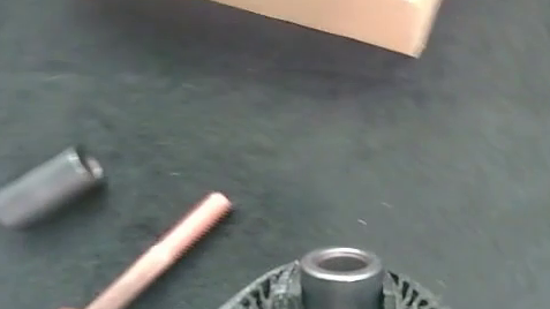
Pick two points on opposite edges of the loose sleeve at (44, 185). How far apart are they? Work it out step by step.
Actual size ≈ 1.8 cm
Opposite edges: (34, 167), (57, 208)
Size in the image = √((57 - 34)² + (208 - 167)²) = 47 px
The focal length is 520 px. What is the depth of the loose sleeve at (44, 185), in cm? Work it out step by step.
Distance from the camera = focal length × actual size / size in the image = 520 × 1.8 / 47 = 19.9 cm
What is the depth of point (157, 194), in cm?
21.2
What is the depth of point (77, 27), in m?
0.233
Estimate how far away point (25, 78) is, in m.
0.231
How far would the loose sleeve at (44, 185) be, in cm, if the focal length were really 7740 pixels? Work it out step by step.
Distance from the camera = focal length × actual size / size in the image = 7740 × 1.8 / 47 = 296.4 cm
